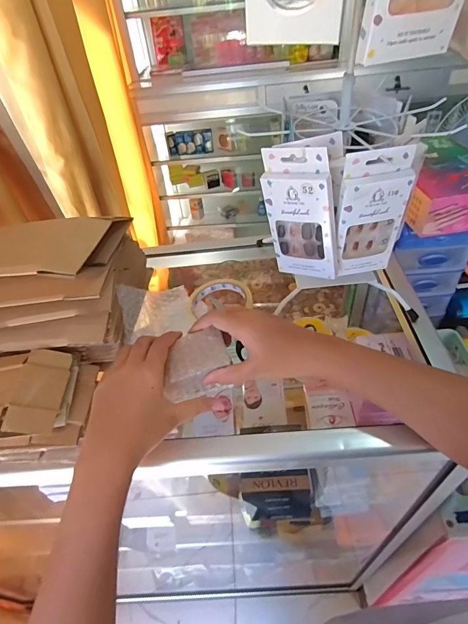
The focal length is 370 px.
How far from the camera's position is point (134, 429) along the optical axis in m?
0.33

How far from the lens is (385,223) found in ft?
1.26

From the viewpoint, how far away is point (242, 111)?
5.325 ft

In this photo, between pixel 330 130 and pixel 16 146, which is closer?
pixel 330 130

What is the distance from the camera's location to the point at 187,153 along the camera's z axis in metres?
1.75

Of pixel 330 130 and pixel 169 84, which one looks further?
pixel 169 84

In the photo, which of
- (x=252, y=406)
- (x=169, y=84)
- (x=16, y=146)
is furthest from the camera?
(x=169, y=84)

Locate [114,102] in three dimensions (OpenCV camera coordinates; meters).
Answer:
(-0.436, -0.763, 1.331)

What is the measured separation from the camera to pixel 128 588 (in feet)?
3.23

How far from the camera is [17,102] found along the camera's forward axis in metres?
0.96

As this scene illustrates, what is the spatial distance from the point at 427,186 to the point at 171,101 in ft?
4.75

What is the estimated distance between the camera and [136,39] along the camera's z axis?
1.71 m

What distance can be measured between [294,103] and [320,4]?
19.3 cm

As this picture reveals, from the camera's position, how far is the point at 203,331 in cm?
42.4

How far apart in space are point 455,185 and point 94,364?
0.57m

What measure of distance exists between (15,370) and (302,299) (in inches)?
65.77

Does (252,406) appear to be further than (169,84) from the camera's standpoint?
No

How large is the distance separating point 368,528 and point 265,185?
60.8 centimetres

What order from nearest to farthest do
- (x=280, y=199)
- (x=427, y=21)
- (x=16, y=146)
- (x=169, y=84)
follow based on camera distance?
(x=427, y=21) → (x=280, y=199) → (x=16, y=146) → (x=169, y=84)

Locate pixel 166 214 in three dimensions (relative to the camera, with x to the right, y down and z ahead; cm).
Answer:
(-39.2, -56.8, 213.0)

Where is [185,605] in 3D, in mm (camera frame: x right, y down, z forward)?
(-150, 912, 1135)

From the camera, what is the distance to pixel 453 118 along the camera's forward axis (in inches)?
51.10

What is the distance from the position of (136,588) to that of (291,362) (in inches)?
38.49
